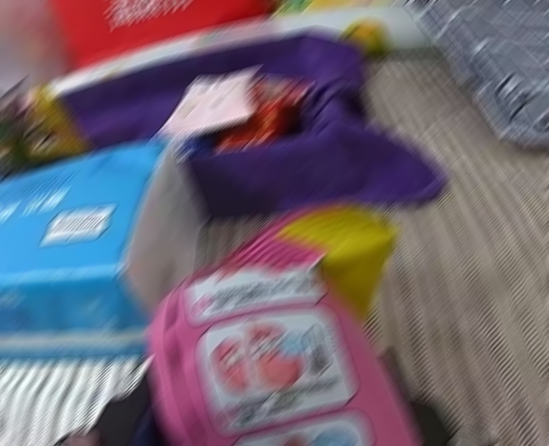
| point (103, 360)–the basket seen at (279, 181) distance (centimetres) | 11.7 |
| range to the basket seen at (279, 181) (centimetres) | 20.6 |
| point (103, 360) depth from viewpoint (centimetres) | 16.3 |
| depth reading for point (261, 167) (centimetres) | 20.2 |
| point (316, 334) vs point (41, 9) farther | point (41, 9) |
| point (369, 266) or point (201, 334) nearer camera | point (201, 334) |
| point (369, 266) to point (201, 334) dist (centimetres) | 4.7 |
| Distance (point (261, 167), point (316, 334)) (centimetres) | 12.9 |
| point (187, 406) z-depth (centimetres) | 7.9 |
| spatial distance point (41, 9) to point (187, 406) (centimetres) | 56.3 |
